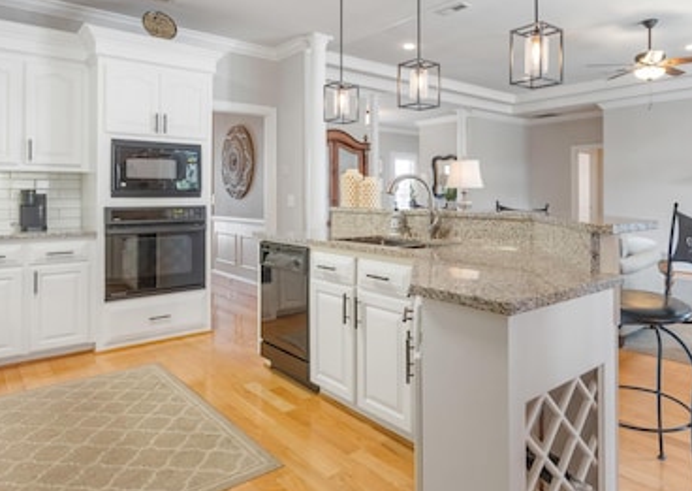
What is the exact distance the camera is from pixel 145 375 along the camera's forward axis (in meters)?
3.66

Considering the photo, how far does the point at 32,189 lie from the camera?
431 centimetres

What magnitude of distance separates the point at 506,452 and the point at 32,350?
3.74 meters

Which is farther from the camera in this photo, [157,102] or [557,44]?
[157,102]

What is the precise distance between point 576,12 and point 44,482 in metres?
5.08

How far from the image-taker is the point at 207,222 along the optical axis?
4556mm

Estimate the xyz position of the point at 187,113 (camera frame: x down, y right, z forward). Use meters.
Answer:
(-1.11, -1.29, 4.40)

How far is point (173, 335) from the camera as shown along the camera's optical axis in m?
4.57

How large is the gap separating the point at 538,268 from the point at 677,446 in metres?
1.37

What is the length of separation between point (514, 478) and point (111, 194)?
3.68m

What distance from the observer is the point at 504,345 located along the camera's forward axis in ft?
4.25

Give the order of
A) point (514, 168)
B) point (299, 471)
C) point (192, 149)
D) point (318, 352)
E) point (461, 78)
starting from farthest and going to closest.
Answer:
point (514, 168) > point (461, 78) > point (192, 149) > point (318, 352) > point (299, 471)

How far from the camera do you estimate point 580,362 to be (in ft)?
4.97

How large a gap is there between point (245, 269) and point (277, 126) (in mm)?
2419

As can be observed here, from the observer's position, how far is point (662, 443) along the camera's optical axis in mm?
2428

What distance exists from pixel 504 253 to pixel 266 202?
147 inches

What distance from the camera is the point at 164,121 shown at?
14.1 ft

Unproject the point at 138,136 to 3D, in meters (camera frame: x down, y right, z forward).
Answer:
(-0.87, -1.59, 4.21)

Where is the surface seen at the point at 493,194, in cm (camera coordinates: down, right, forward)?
(-97, 278, 949)

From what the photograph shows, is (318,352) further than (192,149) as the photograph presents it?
No

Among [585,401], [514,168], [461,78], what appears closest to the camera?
[585,401]

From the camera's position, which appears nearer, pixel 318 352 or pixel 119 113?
pixel 318 352

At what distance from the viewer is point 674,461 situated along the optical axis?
2290 millimetres
